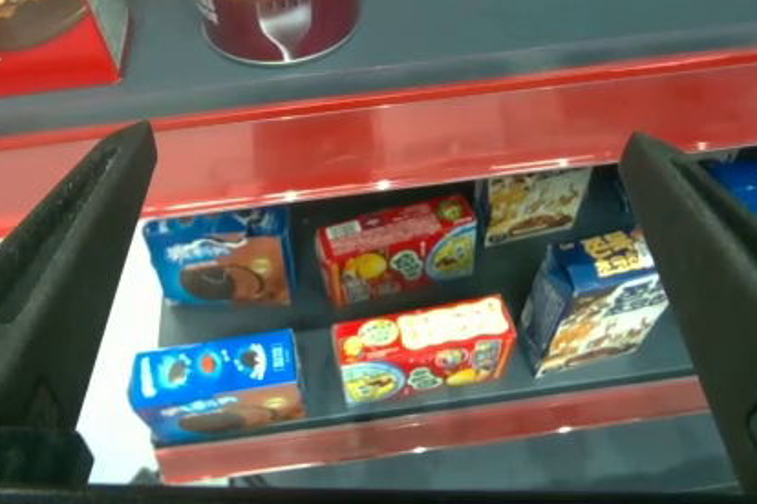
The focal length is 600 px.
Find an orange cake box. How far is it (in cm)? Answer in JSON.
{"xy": [410, 351], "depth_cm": 44.2}
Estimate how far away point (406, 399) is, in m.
0.48
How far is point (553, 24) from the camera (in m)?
0.22
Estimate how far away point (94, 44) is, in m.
0.20
